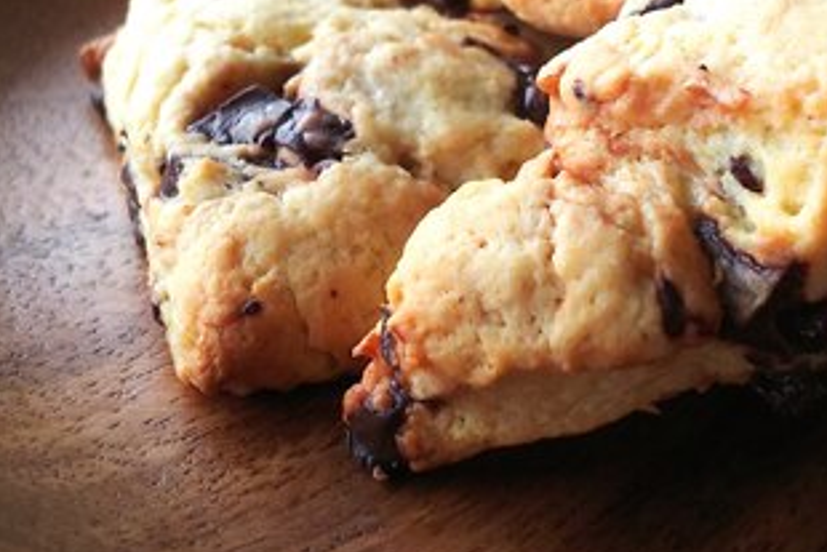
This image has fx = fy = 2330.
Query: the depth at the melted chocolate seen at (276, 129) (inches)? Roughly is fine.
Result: 11 inches
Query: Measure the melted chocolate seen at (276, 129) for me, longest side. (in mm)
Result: 19 millimetres
